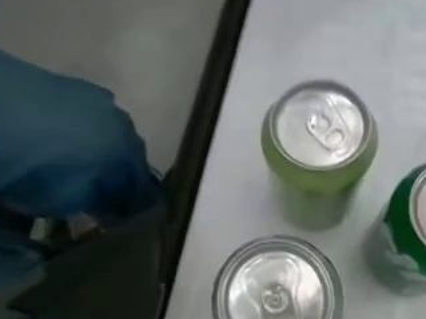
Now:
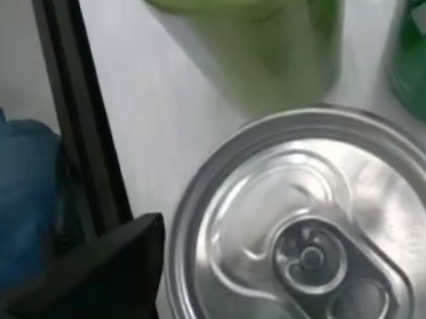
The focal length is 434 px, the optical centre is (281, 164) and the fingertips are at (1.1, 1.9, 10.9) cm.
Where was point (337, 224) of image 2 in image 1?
[290, 290]
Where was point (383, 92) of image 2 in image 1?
[361, 246]
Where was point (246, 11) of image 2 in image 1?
[306, 190]
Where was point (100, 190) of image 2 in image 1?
[178, 206]
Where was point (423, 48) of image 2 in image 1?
[378, 241]
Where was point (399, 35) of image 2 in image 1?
[376, 226]
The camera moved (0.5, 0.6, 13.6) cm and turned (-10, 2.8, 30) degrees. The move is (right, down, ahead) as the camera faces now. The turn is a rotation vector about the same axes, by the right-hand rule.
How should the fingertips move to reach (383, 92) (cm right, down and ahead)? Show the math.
In image 1: (361, 246)
Lens distortion: small
Without the rotation = (361, 246) rotated by (10, -2.8, -30) degrees = (350, 128)
Shift in y = 128 - 92 = 36 px
Pixels from centre = 128 - 164 = -36 px
Depth = (focal length * move down - pixels from centre * move ahead) / shift = (434 * 0.6 - (-36) * 13.6) / 36 = (260.4 - (-489.6)) / 36 = 750 / 36 = 20.8 cm
Right of the camera = (x - centre x) * depth / focal length = (383 - 281) * 20.8 / 434 = 4.9 cm
Down from the camera = (y - centre y) * depth / focal length = (92 - 164) * 20.8 / 434 = -3.5 cm
From the fingertips = (right, down, depth) - fingertips = (4.9, -3.5, 20.8) - (1.1, 1.9, 10.9) = (3.8, -5.4, 9.9) cm
Would closing now pinch that exact spot? no
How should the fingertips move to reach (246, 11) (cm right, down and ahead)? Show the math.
In image 1: (306, 190)
Lens distortion: small
Without the rotation = (306, 190) rotated by (10, -2.8, -30) degrees = (276, 107)
Shift in y = 107 - 11 = 96 px
Pixels from centre = 107 - 164 = -57 px
Depth = (focal length * move down - pixels from centre * move ahead) / shift = (434 * 0.6 - (-57) * 13.6) / 96 = (260.4 - (-775.2)) / 96 = 1035.6 / 96 = 10.8 cm
Right of the camera = (x - centre x) * depth / focal length = (246 - 281) * 10.8 / 434 = -0.9 cm
Down from the camera = (y - centre y) * depth / focal length = (11 - 164) * 10.8 / 434 = -3.8 cm
From the fingertips = (right, down, depth) - fingertips = (-0.9, -3.8, 10.8) - (1.1, 1.9, 10.9) = (-2.0, -5.7, -0.1) cm
Would closing now pinch that exact spot? no
